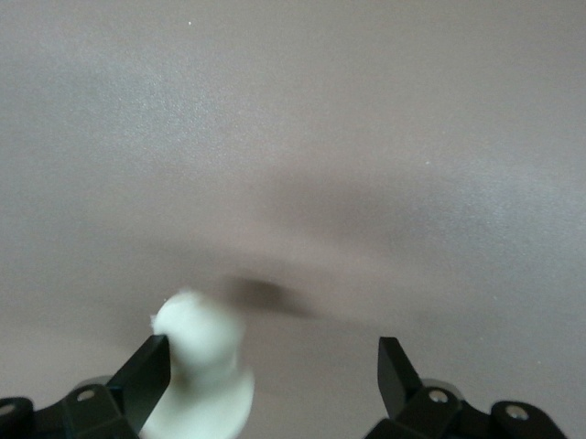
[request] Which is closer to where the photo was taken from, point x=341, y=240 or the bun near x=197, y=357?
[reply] The bun near x=197, y=357.
